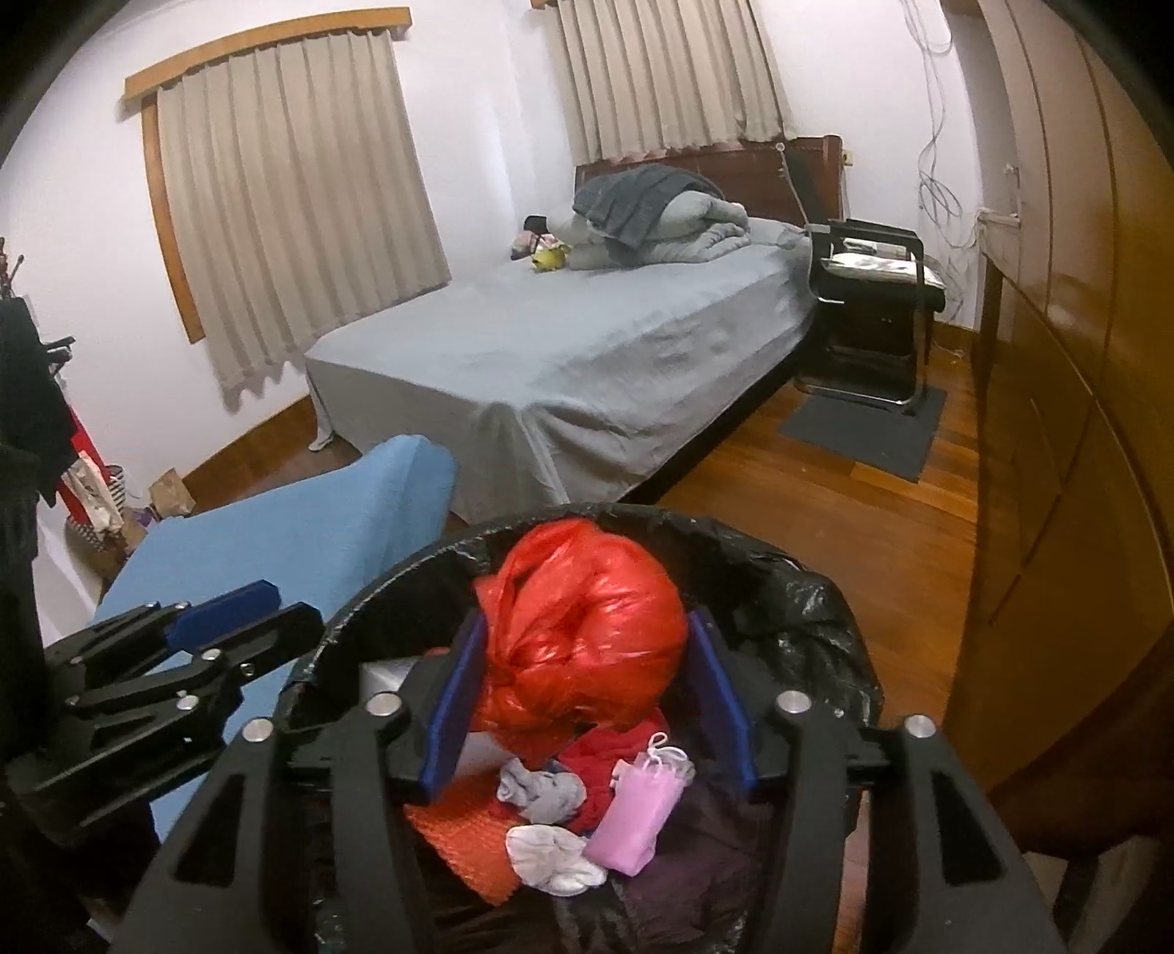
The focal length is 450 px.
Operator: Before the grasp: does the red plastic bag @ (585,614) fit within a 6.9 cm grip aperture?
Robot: Yes
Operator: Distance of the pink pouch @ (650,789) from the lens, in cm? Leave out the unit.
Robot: 25
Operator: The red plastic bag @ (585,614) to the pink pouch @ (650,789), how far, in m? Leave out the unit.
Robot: 0.22
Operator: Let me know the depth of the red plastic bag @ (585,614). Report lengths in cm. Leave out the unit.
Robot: 11
